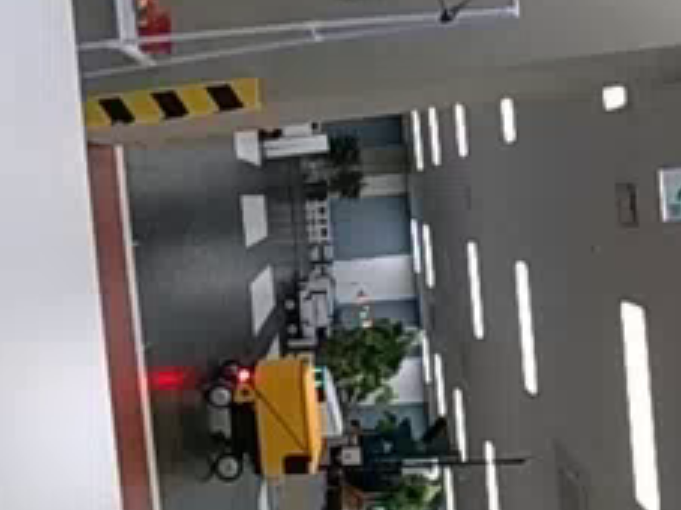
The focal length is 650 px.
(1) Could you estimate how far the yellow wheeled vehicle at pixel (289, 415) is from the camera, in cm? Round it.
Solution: Roughly 439 centimeters.
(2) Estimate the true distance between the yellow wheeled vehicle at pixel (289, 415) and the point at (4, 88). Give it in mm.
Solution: Best guess: 4133 millimeters.
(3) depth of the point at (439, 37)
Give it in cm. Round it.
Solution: The point at (439, 37) sits about 206 centimeters away.
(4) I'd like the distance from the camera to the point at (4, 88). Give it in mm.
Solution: Close to 431 millimeters.
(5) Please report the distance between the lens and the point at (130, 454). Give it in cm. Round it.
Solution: 302 centimeters or so.
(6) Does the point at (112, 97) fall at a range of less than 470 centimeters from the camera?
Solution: Yes.
